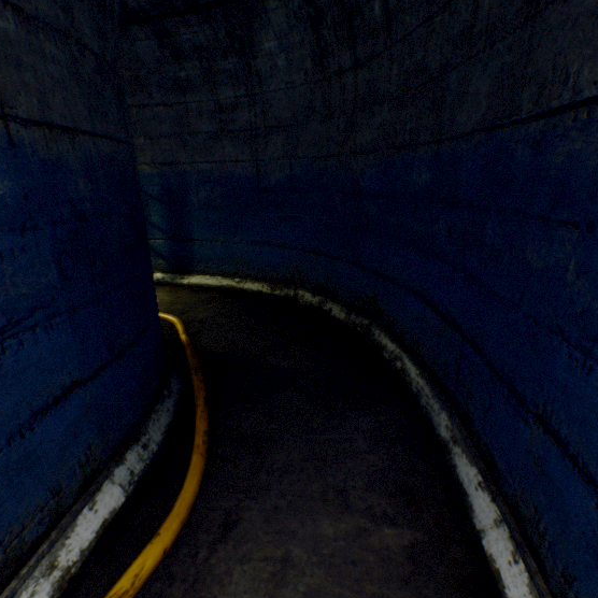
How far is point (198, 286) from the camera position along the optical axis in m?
4.71

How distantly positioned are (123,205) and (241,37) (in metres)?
2.75

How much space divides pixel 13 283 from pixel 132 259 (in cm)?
73

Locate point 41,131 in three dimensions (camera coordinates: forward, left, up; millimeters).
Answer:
(1166, 888, 579)

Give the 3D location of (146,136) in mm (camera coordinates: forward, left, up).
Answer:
(4270, 1917, 2062)

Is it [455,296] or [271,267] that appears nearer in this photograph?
[455,296]

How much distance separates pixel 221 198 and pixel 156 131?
114cm

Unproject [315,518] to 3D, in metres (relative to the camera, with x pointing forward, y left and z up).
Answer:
(1.52, -0.07, -0.95)

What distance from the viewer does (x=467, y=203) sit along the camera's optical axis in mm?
1709

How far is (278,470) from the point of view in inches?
69.4

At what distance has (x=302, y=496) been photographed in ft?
5.33

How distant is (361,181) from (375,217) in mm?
383

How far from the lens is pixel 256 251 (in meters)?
4.33

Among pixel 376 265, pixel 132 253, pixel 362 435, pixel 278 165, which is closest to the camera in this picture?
pixel 132 253

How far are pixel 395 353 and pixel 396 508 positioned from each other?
128 centimetres

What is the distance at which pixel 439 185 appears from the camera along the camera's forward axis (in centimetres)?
201

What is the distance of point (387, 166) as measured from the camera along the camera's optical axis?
262 cm

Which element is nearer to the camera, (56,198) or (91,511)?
(56,198)

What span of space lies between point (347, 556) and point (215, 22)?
4.34 m

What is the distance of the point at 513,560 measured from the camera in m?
1.24

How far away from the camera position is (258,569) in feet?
4.36

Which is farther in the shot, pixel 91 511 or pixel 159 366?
pixel 159 366

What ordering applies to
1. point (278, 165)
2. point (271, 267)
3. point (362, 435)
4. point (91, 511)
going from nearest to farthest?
point (91, 511) < point (362, 435) < point (278, 165) < point (271, 267)
